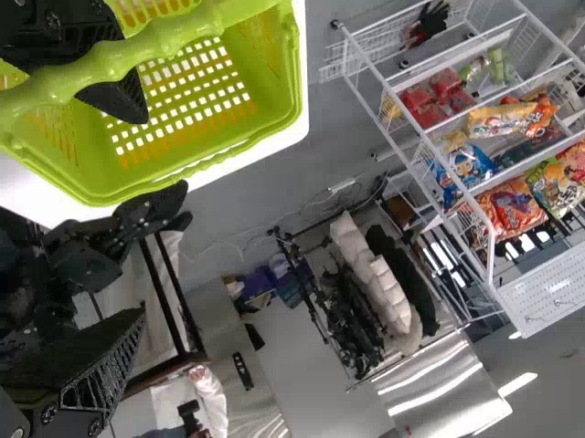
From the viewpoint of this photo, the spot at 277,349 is 4672 millimeters away.
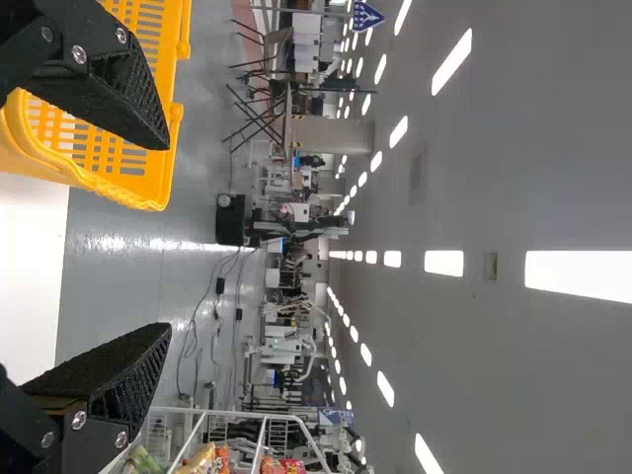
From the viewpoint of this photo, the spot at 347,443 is 3553 millimeters away.
